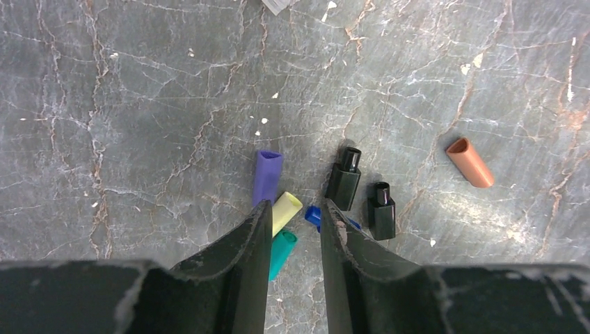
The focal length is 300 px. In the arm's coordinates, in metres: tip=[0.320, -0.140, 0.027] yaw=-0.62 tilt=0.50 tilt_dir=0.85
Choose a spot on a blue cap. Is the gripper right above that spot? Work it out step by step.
Blue cap: at (312, 213)
Going straight down, the gripper lands at: (294, 188)
Offset right in the image ≈ 0.010 m
Offset up in the image ≈ -0.012 m
Image right, in the arm's axes = (cos(yaw), sin(yaw)) = (cos(-0.62), sin(-0.62)) = (0.814, -0.581)
Image up, in the arm's axes = (-sin(yaw), cos(yaw)) = (0.581, 0.814)
Move = offset right × image right + offset up × image up = 0.010 × (0.814, -0.581) + (-0.012) × (0.581, 0.814) = (0.001, -0.016) m
New position = tip + move = (0.320, -0.140) + (0.001, -0.016) = (0.321, -0.156) m
Length of the move = √(0.001² + (-0.016)²) = 0.016 m
Lined up (within 0.02 m)? 0.016 < 0.02, so yes
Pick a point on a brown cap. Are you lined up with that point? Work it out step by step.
Brown cap: at (461, 152)
Going straight down, the gripper lands at: (294, 188)
Offset right in the image ≈ 0.089 m
Offset up in the image ≈ 0.022 m
Image right, in the arm's axes = (cos(yaw), sin(yaw)) = (cos(-0.62), sin(-0.62)) = (0.814, -0.581)
Image up, in the arm's axes = (-sin(yaw), cos(yaw)) = (0.581, 0.814)
Move = offset right × image right + offset up × image up = 0.089 × (0.814, -0.581) + 0.022 × (0.581, 0.814) = (0.085, -0.034) m
New position = tip + move = (0.320, -0.140) + (0.085, -0.034) = (0.405, -0.174) m
Length of the move = √(0.085² + (-0.034)²) = 0.092 m
Lined up (within 0.02 m)? 0.092 ≥ 0.02, so no
